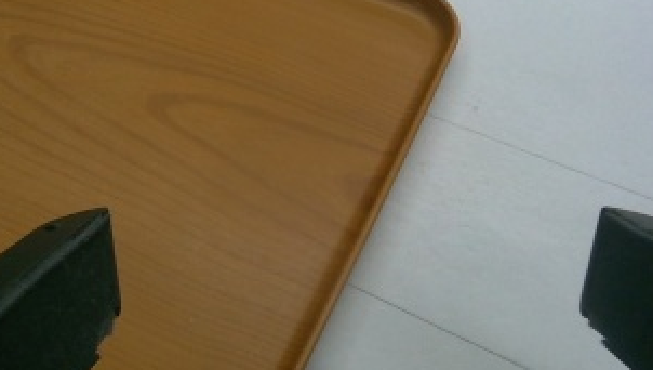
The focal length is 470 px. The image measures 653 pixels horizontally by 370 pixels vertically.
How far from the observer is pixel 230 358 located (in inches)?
6.23

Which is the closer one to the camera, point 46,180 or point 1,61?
point 46,180

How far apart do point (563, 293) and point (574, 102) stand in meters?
0.095

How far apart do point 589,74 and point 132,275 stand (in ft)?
0.740

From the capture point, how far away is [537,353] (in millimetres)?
165

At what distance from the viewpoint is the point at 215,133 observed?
20.5 centimetres

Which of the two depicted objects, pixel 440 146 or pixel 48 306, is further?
pixel 440 146

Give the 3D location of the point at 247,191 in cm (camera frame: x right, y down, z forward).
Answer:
(-3.2, 0.3, 19.1)

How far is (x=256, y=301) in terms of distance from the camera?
168 millimetres

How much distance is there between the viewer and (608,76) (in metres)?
0.232

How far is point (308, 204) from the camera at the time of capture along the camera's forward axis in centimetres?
18.9

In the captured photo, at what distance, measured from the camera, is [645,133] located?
0.709 feet

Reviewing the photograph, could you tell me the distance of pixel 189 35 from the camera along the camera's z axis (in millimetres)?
234

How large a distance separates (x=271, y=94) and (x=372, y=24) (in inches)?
2.68

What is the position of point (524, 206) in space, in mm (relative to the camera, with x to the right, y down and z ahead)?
(80, 9, 194)

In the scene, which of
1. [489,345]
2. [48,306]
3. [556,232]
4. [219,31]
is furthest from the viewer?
[219,31]

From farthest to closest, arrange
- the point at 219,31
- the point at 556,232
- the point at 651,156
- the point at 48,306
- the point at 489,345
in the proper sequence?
the point at 219,31 → the point at 651,156 → the point at 556,232 → the point at 489,345 → the point at 48,306

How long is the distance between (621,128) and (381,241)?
4.92 inches

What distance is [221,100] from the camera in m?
0.214

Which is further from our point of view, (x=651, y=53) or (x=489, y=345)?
(x=651, y=53)

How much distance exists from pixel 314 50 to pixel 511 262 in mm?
132

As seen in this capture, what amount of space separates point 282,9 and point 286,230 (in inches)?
4.95

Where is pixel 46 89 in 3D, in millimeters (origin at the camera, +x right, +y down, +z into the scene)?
(-132, -45, 215)
